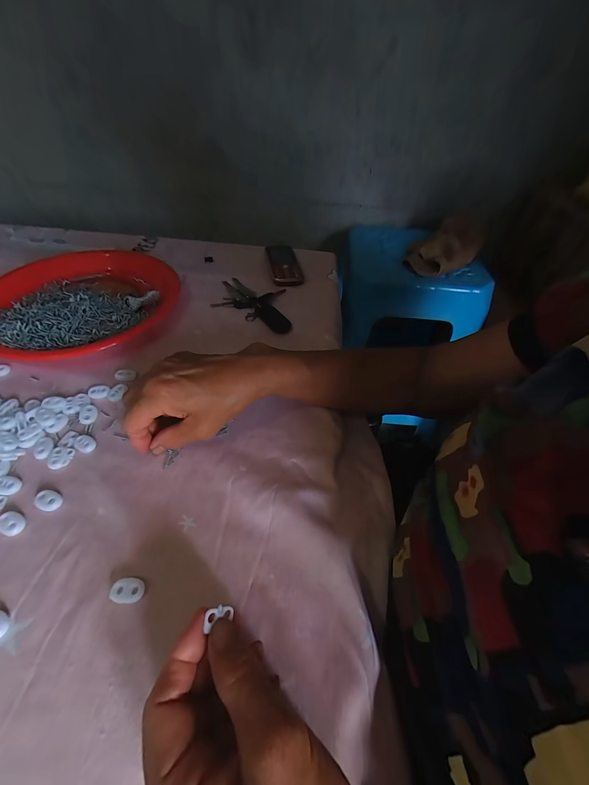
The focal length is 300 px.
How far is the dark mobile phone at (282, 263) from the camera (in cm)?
52.7
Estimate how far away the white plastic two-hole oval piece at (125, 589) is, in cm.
21.6
